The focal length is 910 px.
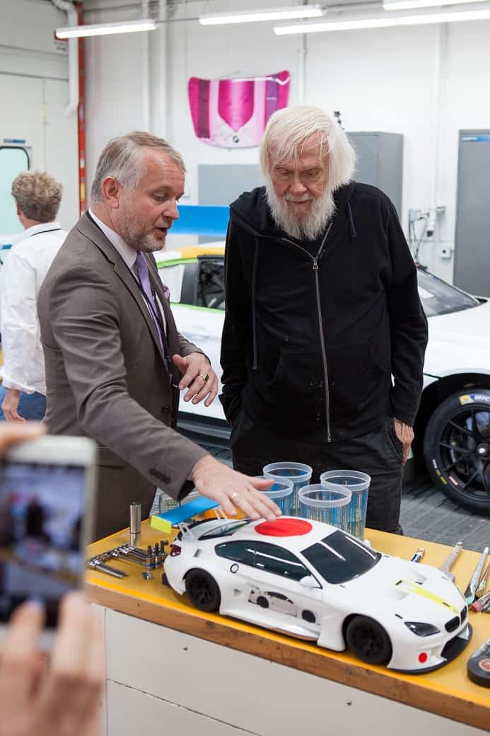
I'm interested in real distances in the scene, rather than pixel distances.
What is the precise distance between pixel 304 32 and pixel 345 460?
6907 millimetres

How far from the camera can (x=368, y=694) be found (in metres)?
1.65

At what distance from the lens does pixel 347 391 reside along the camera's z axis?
8.23 feet

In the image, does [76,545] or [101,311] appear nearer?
[76,545]

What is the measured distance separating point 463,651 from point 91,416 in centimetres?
85

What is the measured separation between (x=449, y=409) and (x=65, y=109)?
7.84 metres

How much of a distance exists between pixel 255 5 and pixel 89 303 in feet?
26.6

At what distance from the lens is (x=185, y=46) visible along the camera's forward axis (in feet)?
32.5

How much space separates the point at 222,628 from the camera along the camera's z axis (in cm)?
181

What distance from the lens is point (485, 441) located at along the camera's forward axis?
4.54m

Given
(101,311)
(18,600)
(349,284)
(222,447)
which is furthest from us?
(222,447)

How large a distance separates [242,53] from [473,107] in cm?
271

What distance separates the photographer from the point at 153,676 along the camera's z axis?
1.98 metres

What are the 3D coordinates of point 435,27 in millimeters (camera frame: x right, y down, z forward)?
(1678, -2992, 7984)

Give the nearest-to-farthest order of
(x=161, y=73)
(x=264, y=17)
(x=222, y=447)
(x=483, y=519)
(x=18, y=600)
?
(x=18, y=600) → (x=483, y=519) → (x=222, y=447) → (x=264, y=17) → (x=161, y=73)

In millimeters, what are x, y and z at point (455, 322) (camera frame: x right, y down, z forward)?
(1137, -247, 4918)

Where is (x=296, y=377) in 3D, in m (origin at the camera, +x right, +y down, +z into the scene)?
(0.14, 0.03, 2.51)

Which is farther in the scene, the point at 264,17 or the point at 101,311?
the point at 264,17

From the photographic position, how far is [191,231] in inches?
206

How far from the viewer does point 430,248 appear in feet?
27.4

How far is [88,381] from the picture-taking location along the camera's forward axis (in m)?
1.86

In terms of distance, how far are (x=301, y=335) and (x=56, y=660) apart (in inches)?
73.5
